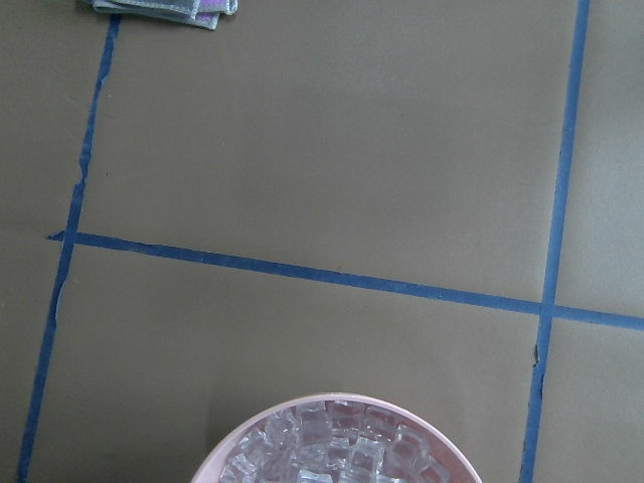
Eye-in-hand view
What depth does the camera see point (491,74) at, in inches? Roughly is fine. 16 in
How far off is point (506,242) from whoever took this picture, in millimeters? 389 mm
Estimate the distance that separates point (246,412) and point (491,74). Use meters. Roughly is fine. 0.35 m
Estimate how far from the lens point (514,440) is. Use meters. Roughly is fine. 0.38 m
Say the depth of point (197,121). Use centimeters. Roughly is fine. 40 cm
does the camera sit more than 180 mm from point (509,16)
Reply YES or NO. YES
